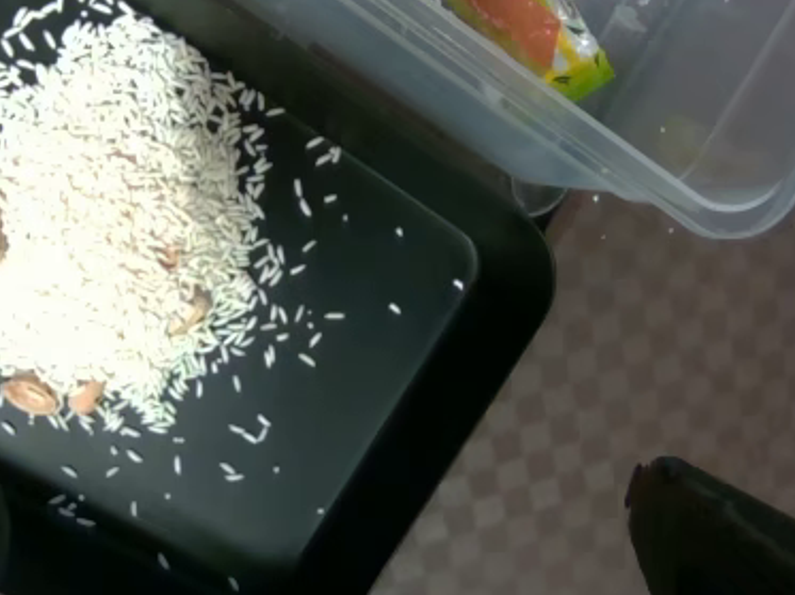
How far forward of the tool tip is the black tray at column 295, row 529, along the tool axis? Answer in a sentence.
The approach-axis offset between the TCP and the black tray at column 295, row 529 is 12.2 centimeters.
lateral/vertical alignment correction for the black tray at column 295, row 529
Answer in a sentence.
The gripper is lined up with the black tray at column 295, row 529 once it moves 0.6 centimeters left and 14.0 centimeters down.
